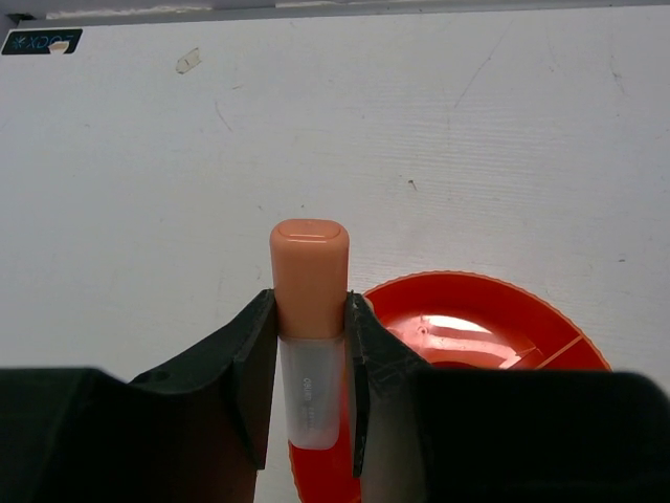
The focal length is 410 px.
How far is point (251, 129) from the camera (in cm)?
36.9
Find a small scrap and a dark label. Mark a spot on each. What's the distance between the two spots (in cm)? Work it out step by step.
Small scrap: pixel (187, 60), depth ~ 41.2 cm
Dark label: pixel (41, 41), depth ~ 47.4 cm
Gap in the image plane ~ 19.9 cm
Depth gap = 47.4 - 41.2 = 6.2 cm
Straight-line distance = sqrt(gap in the image plane**2 + depth gap**2) = sqrt(19.9**2 + 6.2**2) = 20.8 cm
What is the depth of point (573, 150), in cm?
29.9
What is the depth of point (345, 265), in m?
0.142
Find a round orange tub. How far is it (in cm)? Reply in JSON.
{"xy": [472, 314], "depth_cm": 22.8}
